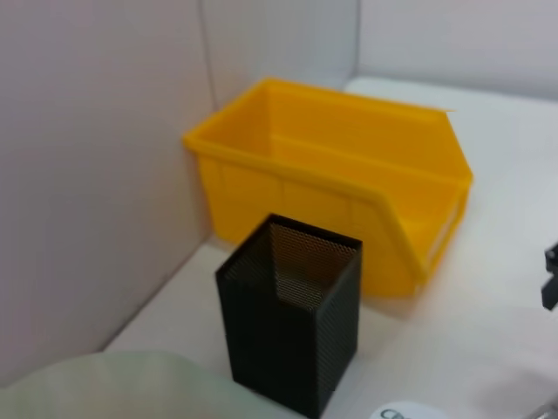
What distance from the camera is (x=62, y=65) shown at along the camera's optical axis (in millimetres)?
334

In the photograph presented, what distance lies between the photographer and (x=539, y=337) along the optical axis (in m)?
0.42

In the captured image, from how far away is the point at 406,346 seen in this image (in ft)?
1.37

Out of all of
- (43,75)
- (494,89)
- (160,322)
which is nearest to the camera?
(43,75)

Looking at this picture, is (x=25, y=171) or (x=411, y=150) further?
(x=411, y=150)

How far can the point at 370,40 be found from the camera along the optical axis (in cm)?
81.0

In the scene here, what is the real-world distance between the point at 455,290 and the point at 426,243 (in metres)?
0.07

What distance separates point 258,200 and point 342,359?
152 mm

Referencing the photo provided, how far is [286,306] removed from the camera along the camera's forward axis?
0.31 metres

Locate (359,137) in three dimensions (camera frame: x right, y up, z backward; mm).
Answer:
(84, 72, -514)

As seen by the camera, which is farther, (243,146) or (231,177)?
(243,146)

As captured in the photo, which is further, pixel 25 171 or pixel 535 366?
pixel 535 366

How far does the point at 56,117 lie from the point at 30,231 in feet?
0.25

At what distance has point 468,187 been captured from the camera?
1.569 ft

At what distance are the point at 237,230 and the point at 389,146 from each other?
16.4 centimetres

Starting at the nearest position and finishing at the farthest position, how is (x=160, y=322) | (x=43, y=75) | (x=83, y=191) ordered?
(x=43, y=75), (x=83, y=191), (x=160, y=322)

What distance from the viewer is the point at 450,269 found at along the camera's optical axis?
1.588ft

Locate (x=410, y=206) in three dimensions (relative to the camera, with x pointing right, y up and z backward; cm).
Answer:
(13.4, 0.5, -52.2)

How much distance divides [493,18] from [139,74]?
545 millimetres

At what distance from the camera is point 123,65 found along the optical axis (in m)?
0.38

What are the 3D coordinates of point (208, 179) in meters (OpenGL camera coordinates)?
(-0.058, 0.029, -0.479)

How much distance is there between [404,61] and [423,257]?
49.2 cm

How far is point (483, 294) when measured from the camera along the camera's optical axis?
18.04 inches
